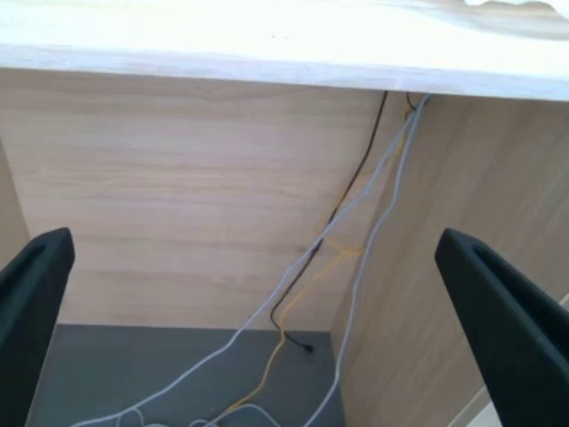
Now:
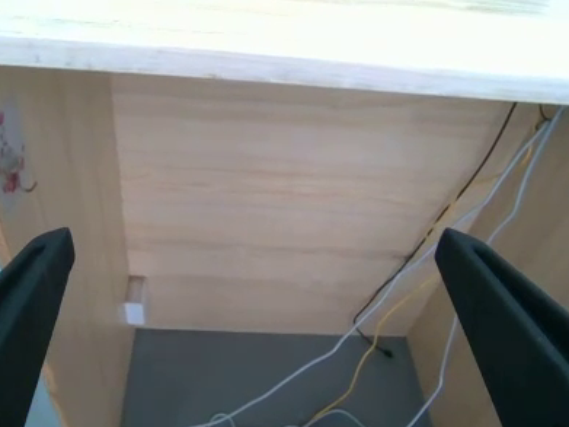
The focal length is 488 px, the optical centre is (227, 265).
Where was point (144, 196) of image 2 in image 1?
[37, 189]
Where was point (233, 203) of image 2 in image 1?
[126, 196]
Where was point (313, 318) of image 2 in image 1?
[231, 313]
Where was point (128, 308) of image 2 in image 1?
hidden
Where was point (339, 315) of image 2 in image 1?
[252, 309]
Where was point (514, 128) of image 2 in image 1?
[389, 118]
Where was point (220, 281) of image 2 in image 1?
[130, 276]
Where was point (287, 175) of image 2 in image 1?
[174, 168]
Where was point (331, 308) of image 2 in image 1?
[247, 302]
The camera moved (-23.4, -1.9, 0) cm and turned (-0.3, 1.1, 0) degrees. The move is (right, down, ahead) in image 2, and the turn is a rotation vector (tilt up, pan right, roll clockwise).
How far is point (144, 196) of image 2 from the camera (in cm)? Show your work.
Match in image 1: (37, 189)
Lens distortion: small
Without the rotation = (37, 189) rotated by (0.3, -1.1, 0) degrees = (26, 186)
Disparity in x = 26 - 144 = -118 px
Pixels from centre = 26 - 227 = -201 px
Depth = (focal length * move right - pixels from centre * move ahead) / disparity = (488 * (-23.4) - (-201) * 0) / (-118) = (-11419.2 - 0) / (-118) = -11419.2 / (-118) = 96.8 cm
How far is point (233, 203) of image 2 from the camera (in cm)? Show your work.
Match in image 1: (126, 196)
Lens distortion: small
Without the rotation = (126, 196) rotated by (0.3, -1.1, 0) degrees = (116, 193)
Disparity in x = 116 - 233 = -117 px
Pixels from centre = 116 - 227 = -111 px
Depth = (focal length * move right - pixels from centre * move ahead) / disparity = (488 * (-23.4) - (-111) * 0) / (-117) = (-11419.2 - 0) / (-117) = -11419.2 / (-117) = 97.6 cm
